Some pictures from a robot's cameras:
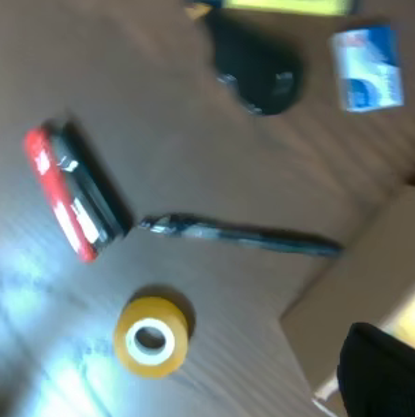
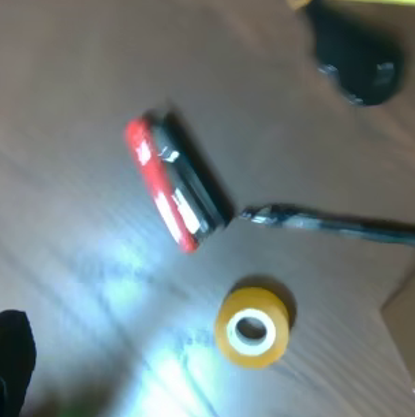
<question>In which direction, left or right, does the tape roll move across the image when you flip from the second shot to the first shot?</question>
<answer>left</answer>
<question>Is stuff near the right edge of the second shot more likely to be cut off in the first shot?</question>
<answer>no</answer>
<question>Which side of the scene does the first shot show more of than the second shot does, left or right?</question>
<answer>right</answer>
